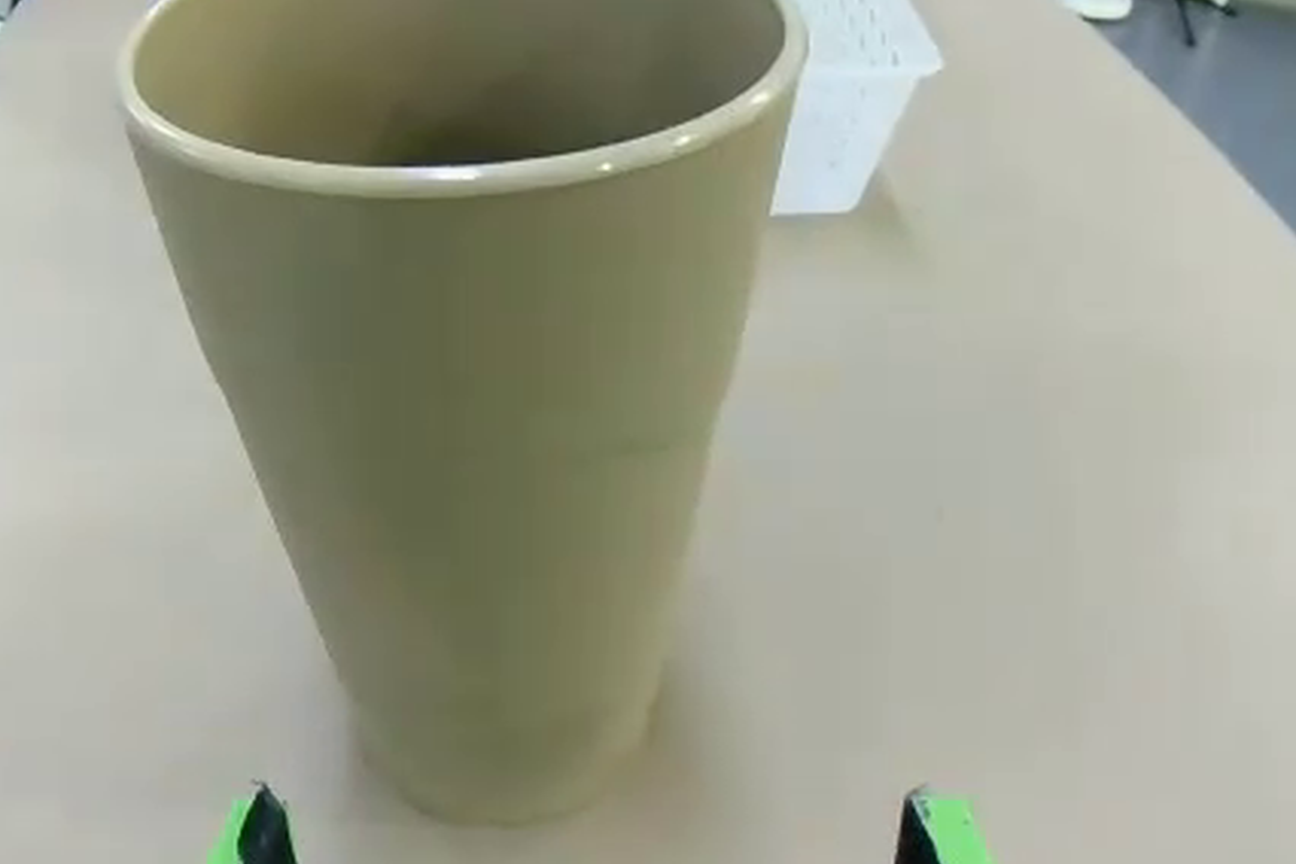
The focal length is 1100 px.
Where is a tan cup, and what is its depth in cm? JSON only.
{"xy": [540, 238], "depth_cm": 10.7}
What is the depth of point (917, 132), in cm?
42.5
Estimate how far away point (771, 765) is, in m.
0.24
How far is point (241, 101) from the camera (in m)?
0.15
